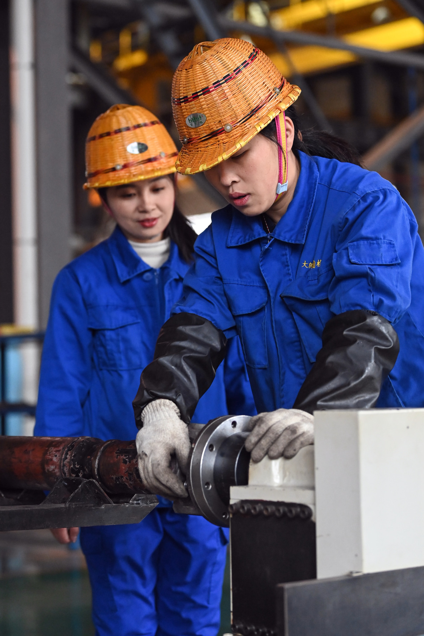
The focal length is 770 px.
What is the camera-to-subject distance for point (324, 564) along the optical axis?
1059 mm

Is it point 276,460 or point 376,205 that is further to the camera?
point 376,205

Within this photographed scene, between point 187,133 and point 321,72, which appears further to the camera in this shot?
point 321,72

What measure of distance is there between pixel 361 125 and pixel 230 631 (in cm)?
1106

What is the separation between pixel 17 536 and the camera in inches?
198

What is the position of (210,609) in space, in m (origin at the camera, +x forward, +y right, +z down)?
(2.19, -0.01, 0.83)

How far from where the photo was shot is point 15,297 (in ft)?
17.1

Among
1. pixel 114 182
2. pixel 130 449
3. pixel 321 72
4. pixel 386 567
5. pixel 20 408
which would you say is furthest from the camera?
pixel 321 72

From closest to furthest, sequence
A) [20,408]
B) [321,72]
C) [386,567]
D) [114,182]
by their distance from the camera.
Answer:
[386,567], [114,182], [20,408], [321,72]

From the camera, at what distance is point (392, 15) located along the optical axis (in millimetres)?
11438

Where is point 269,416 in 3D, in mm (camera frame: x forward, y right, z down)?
(1203, 90, 153)

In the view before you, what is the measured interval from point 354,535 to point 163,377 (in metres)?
0.64

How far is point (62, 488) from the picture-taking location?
4.97ft

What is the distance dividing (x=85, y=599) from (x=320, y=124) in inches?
196

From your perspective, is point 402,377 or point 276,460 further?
point 402,377

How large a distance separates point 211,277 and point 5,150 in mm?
3853

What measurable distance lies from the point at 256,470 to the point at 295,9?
1169cm

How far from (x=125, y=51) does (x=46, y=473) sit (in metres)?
12.5

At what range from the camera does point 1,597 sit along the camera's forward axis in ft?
12.1

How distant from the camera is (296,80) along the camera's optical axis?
673cm

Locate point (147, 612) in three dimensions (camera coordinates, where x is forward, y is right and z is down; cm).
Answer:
(214, -18, 82)

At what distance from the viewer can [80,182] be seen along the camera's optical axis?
11.4 meters

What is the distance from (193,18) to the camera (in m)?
6.55
